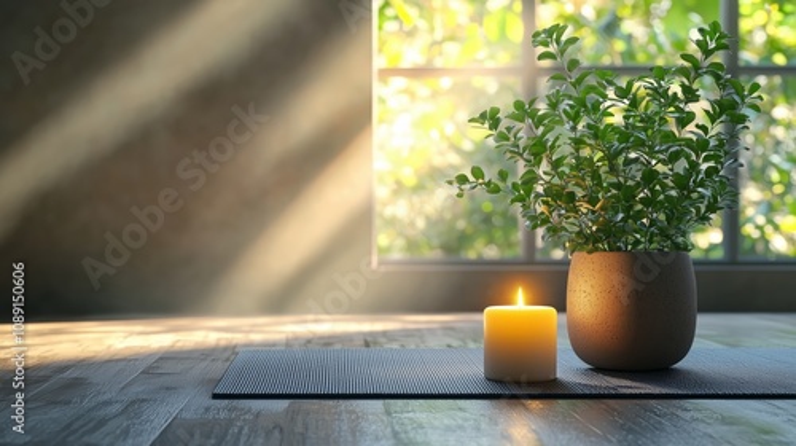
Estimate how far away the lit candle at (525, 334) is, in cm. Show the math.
Edges: (520, 287), (520, 382)
True span: about 16.6 cm
Span in pixels = 382 - 287 = 95 px
Focal length: about 1160 px
Distance = focal length * true span / span in pixels = 1160 * 16.6 / 95 = 202.7 cm
